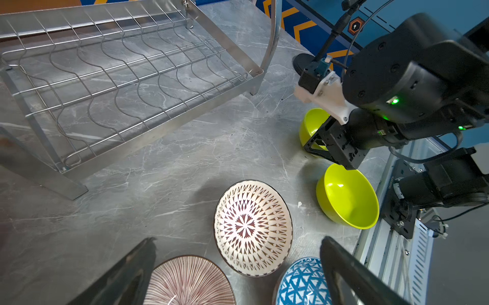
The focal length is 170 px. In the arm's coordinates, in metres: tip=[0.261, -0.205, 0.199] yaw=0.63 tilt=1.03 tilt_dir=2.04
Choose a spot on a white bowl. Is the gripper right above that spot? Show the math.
White bowl: at (252, 216)
Where the gripper would land: (205, 254)
Gap right in the picture ~ 0.068 m
Gap up in the picture ~ 0.049 m
Picture right, in the arm's axes = (cos(yaw), sin(yaw)) = (cos(0.63), sin(0.63)) = (0.808, 0.589)
Picture up, in the arm's axes = (-sin(yaw), cos(yaw)) = (-0.589, 0.808)
Move = gap right * picture right + gap up * picture up = 0.068 * (0.808, 0.589) + 0.049 * (-0.589, 0.808) = (0.026, 0.080) m
Target = tip + move = (0.261, -0.205) + (0.026, 0.080) = (0.287, -0.125) m
Length of the move = sqrt(0.026**2 + 0.080**2) = 0.084 m
Lined up (within 0.02 m)? 0.084 >= 0.02, so no
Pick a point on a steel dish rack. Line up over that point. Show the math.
Steel dish rack: at (112, 72)
Where the gripper would land: (205, 254)
Gap right in the picture ~ -0.217 m
Gap up in the picture ~ 0.297 m
Picture right, in the arm's axes = (cos(yaw), sin(yaw)) = (cos(0.63), sin(0.63)) = (0.808, 0.589)
Picture up, in the arm's axes = (-sin(yaw), cos(yaw)) = (-0.589, 0.808)
Move = gap right * picture right + gap up * picture up = -0.217 * (0.808, 0.589) + 0.297 * (-0.589, 0.808) = (-0.350, 0.112) m
Target = tip + move = (0.261, -0.205) + (-0.350, 0.112) = (-0.089, -0.093) m
Length of the move = sqrt((-0.350)**2 + 0.112**2) = 0.367 m
Lined up before the move (within 0.02 m)? 0.367 >= 0.02, so no
